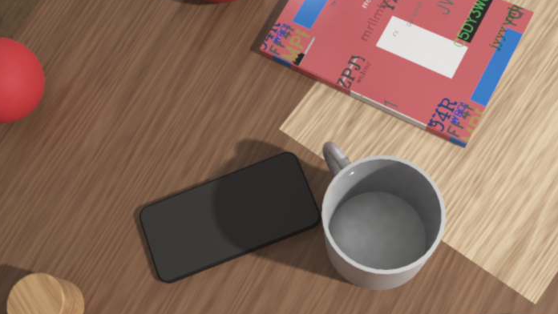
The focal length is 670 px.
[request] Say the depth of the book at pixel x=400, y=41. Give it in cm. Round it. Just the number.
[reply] 64
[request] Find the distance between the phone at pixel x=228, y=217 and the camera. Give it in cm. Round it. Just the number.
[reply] 60
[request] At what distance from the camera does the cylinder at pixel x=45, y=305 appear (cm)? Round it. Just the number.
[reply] 55
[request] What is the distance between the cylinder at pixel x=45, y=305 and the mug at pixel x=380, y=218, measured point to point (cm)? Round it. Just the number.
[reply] 30
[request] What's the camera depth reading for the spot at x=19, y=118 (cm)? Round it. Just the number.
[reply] 63
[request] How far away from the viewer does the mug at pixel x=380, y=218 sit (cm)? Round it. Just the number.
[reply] 59
